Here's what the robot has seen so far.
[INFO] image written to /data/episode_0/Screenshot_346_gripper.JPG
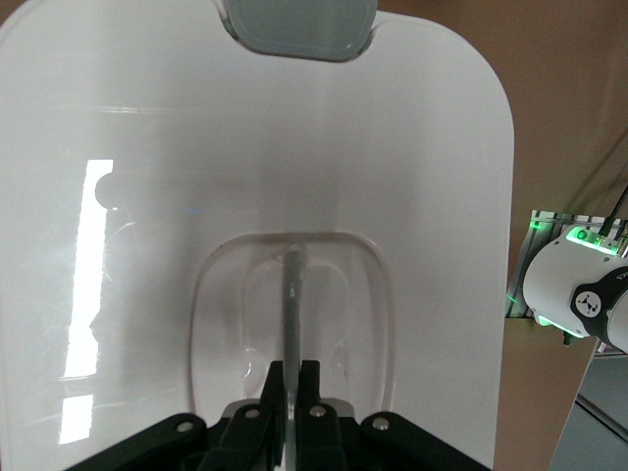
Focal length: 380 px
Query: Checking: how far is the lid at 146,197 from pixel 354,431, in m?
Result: 0.15 meters.
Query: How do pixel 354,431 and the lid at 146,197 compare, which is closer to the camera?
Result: Pixel 354,431.
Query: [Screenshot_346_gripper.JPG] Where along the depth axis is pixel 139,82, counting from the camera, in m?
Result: 0.18 meters.
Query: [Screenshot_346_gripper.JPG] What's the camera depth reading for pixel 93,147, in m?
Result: 0.18 meters.
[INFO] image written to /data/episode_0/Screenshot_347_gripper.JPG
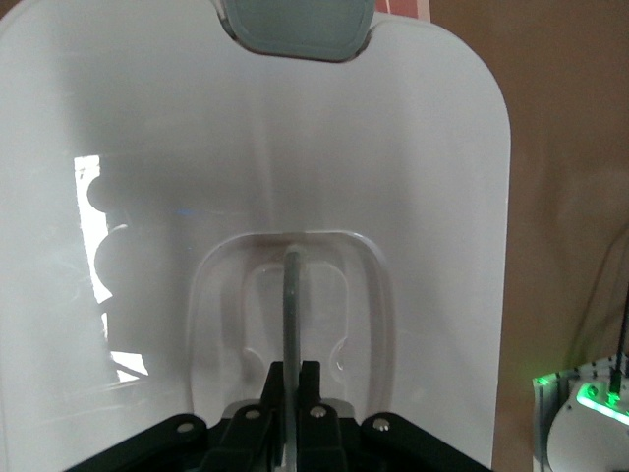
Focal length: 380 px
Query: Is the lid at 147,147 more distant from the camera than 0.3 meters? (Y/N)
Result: N.
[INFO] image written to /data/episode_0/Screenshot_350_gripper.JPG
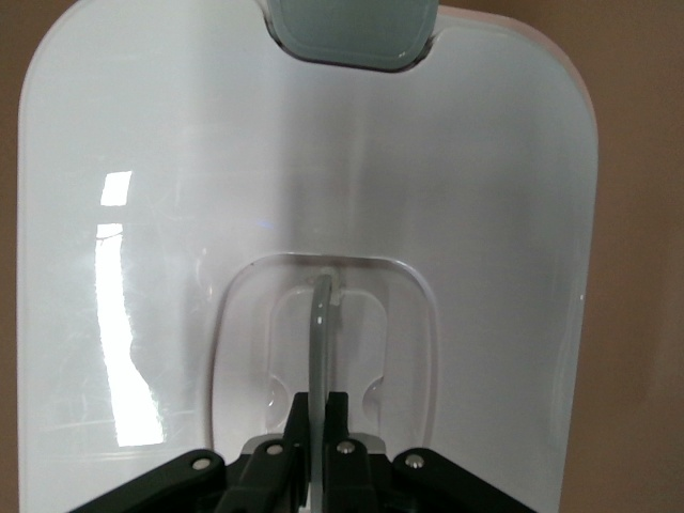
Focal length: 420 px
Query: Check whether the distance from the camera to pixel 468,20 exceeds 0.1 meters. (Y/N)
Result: Y.
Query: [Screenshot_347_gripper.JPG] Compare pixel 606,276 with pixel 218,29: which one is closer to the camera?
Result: Pixel 218,29.
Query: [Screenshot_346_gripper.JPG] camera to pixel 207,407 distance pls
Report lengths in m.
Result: 0.21 meters.
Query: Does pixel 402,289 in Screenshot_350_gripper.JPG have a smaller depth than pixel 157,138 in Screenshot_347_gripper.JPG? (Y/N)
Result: N.
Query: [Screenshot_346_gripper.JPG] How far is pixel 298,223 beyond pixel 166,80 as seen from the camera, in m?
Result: 0.03 meters.
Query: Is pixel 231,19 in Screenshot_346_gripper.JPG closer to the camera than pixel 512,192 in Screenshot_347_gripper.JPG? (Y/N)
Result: Y.
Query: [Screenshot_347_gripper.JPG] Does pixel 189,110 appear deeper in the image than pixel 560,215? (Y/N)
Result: N.
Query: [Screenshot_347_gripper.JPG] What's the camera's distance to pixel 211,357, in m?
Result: 0.20 meters.
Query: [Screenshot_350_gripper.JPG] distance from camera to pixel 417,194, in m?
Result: 0.22 meters.
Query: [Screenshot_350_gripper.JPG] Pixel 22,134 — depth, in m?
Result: 0.19 meters.
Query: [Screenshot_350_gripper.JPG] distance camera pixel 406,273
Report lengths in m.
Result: 0.22 meters.
